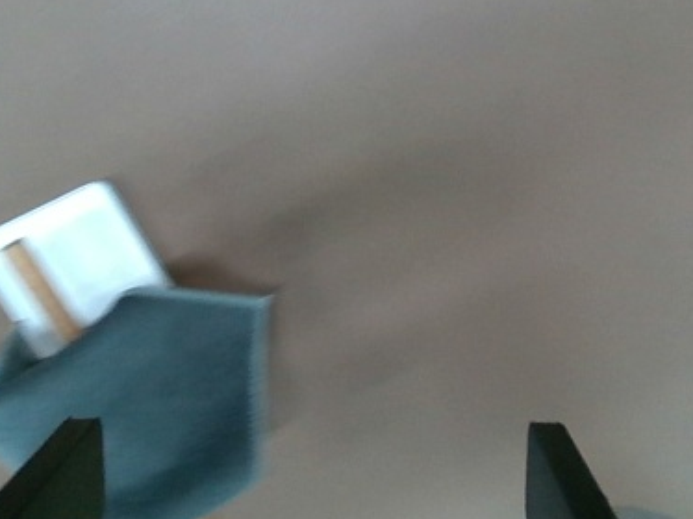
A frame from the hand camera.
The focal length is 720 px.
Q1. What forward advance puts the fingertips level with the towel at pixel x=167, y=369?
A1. Something like 26 cm.

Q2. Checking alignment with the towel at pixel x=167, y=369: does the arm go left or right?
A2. From what I can see, left.

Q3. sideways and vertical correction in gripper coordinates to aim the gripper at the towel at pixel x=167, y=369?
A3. Shift 11 cm left and 9 cm down.

